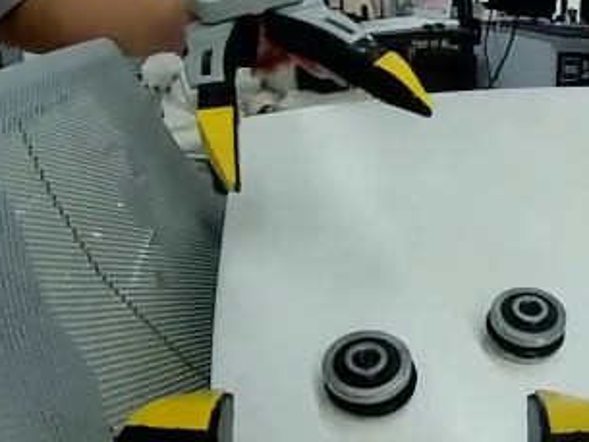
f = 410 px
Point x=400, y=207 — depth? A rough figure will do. roughly 13 inches
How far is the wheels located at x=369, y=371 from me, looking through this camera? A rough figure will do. roughly 7 inches
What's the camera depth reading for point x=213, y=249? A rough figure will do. roughly 13 inches
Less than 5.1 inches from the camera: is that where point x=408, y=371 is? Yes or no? no
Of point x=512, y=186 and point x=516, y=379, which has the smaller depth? point x=516, y=379
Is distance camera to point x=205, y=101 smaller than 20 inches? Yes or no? yes
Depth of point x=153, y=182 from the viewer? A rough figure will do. roughly 12 inches
